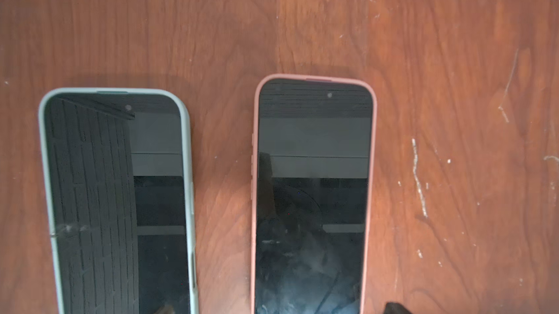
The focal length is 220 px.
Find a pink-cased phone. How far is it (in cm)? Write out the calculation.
Position in the image: (346, 81)
Endpoints: (251, 202), (370, 209)
Size in the image = √((370 - 251)² + (209 - 202)²) = 119 px
True size ≈ 8.0 cm
Depth = focal length · true size / size in the image = 220 · 8.0 / 119 = 14.8 cm
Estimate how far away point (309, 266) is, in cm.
15.0
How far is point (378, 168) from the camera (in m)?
0.16
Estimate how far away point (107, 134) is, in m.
0.13
